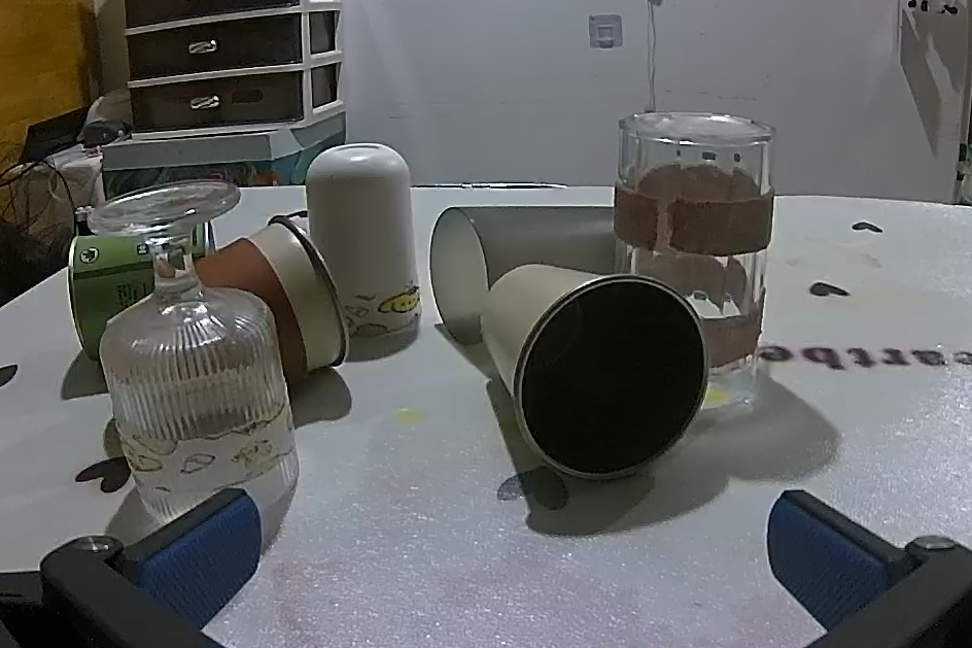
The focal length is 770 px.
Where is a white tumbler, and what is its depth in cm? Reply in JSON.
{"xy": [358, 191], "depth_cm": 41.6}
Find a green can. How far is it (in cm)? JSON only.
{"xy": [112, 274], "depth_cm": 37.5}
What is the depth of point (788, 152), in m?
1.261
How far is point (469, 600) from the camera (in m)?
0.246
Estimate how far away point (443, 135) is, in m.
1.344
